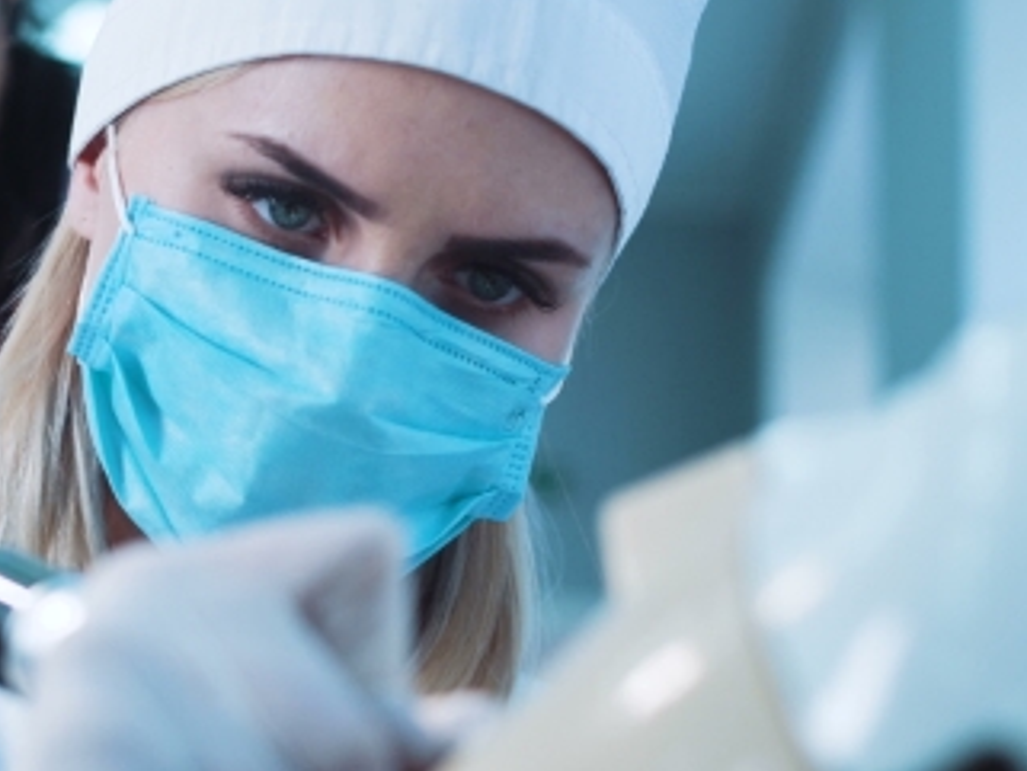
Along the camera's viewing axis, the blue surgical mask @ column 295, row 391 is 78.9 centimeters out.
